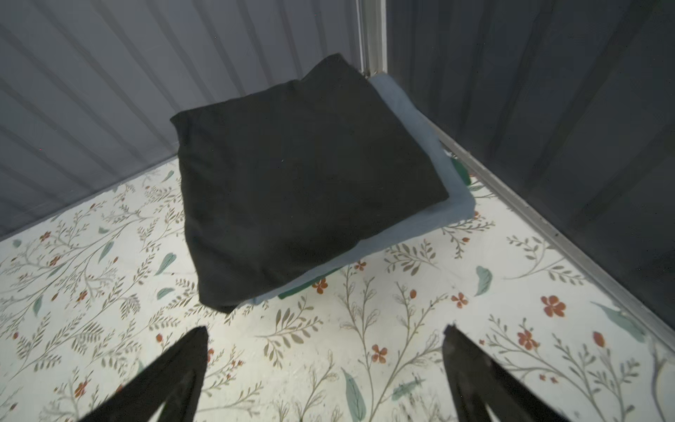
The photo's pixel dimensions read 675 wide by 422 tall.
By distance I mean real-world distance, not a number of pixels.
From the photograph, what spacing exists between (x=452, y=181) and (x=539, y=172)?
127 mm

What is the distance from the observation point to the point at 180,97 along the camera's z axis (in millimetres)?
408

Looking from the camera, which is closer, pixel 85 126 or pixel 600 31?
pixel 600 31

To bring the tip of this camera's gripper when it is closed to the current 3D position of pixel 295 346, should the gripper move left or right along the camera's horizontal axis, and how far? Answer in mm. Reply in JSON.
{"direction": "left", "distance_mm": 27}

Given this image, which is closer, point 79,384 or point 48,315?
point 79,384

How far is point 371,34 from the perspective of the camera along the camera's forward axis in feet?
1.416

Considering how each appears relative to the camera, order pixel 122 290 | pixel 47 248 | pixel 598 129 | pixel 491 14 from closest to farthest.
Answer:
pixel 598 129 < pixel 491 14 < pixel 122 290 < pixel 47 248

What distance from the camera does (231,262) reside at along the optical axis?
19.5cm

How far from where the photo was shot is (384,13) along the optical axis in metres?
0.401

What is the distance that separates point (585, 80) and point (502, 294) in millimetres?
173

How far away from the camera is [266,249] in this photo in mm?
195

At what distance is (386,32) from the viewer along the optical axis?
419 mm

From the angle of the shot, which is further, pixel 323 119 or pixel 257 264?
pixel 323 119

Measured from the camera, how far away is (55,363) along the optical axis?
0.263 metres

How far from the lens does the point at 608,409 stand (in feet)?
0.512

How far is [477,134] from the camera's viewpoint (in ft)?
1.041

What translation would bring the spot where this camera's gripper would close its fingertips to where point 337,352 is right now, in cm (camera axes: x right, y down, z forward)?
(1.1, 7.1, 11.4)

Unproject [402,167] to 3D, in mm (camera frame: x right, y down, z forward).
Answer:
(67, -31, 207)

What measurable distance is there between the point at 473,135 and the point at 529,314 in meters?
0.221

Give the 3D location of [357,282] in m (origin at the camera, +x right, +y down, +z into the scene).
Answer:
(0.032, 0.073, 0.238)

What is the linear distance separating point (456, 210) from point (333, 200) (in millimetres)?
106

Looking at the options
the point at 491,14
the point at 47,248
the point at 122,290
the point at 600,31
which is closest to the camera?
the point at 600,31

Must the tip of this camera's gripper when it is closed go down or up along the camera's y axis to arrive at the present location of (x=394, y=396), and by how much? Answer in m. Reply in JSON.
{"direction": "down", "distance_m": 0.088}

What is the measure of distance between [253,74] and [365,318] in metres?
0.414

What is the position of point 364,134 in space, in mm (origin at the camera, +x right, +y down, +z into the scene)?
(38, -66, 233)

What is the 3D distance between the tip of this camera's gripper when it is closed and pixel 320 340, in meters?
0.139

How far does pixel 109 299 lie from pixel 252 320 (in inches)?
7.94
